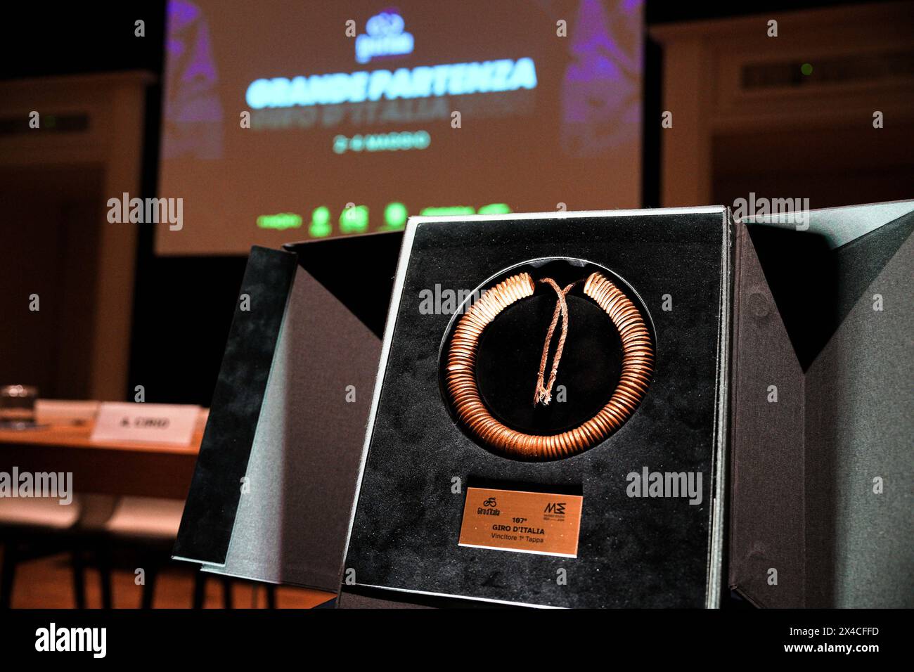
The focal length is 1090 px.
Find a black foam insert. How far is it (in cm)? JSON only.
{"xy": [648, 440], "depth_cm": 81.8}
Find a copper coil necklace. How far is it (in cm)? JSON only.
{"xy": [544, 386], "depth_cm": 87.7}
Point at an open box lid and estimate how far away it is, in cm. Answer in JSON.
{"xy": [289, 413], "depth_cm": 101.7}
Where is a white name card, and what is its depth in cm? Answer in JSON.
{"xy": [145, 422], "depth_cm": 228.3}
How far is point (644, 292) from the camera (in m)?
0.867
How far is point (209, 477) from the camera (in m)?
0.967
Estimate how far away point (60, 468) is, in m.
2.164
